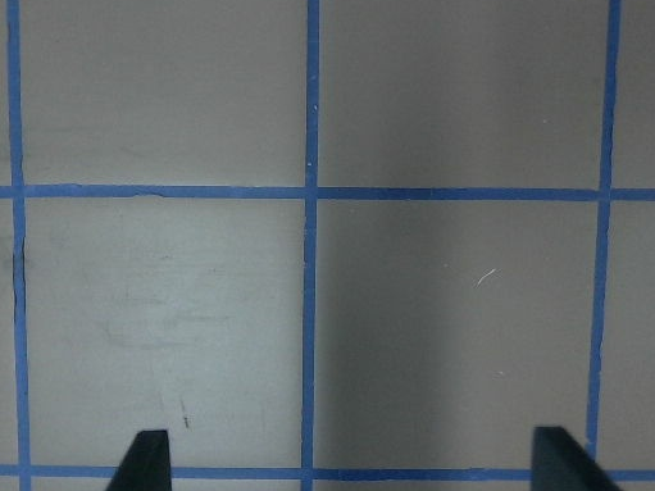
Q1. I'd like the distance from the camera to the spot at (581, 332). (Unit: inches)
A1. Approximately 20.0 in

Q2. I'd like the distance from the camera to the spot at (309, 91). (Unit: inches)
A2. Approximately 18.8 in

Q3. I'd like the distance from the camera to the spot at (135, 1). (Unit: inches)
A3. Approximately 18.3 in

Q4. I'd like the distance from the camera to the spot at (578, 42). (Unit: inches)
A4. Approximately 18.9 in

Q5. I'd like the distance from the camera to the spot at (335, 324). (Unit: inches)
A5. Approximately 19.6 in

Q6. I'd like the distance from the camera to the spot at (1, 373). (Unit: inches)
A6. Approximately 19.4 in

